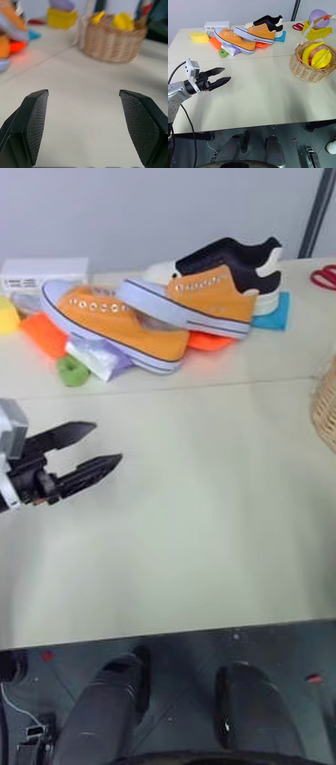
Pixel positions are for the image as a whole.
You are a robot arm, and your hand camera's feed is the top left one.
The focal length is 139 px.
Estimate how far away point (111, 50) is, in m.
0.397
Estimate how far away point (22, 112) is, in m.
0.068
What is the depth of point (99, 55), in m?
0.416
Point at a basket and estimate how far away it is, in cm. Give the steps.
Pixel: (113, 42)
Edge pixels: (85, 33), (141, 44)
Size in the image = √((141 - 85)² + (44 - 33)²) = 57 px
Actual size ≈ 17.0 cm
Depth = focal length × actual size / size in the image = 139 × 17.0 / 57 = 41.5 cm
